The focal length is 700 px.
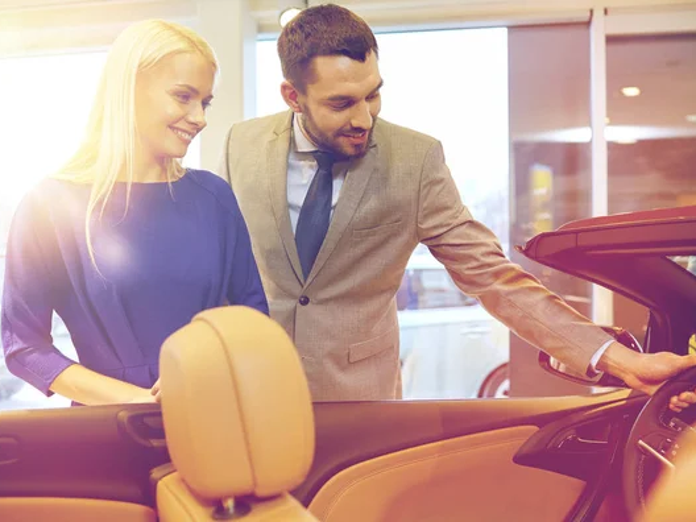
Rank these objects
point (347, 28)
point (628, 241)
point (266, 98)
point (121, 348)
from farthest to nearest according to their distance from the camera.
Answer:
point (266, 98)
point (347, 28)
point (121, 348)
point (628, 241)

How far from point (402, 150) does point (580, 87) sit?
10.2 feet

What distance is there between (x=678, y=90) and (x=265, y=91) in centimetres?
257

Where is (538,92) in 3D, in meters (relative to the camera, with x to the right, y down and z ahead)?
(1.23, -1.08, 4.49)

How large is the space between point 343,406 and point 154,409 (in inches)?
13.2

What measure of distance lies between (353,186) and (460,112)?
3.07 metres

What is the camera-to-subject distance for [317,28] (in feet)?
5.10

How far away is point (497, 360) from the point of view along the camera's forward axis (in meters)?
4.70

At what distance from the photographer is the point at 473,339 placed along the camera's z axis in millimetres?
4715

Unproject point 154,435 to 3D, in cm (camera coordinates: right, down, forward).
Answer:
(-30, 28, 111)

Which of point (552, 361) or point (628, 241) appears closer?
point (628, 241)

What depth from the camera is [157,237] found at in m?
1.28

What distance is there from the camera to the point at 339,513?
47.9 inches

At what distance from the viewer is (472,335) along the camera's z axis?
4715mm

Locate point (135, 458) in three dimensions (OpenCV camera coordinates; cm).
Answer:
(-33, 31, 111)

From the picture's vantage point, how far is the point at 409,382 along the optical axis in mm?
4687

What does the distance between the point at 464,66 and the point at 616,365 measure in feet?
11.5

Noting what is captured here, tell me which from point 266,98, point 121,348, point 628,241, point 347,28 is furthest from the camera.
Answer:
point 266,98

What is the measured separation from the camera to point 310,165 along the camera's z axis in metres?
1.68

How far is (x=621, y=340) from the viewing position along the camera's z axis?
129cm

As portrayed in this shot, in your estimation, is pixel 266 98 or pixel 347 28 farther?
pixel 266 98

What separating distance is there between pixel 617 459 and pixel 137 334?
0.86 meters
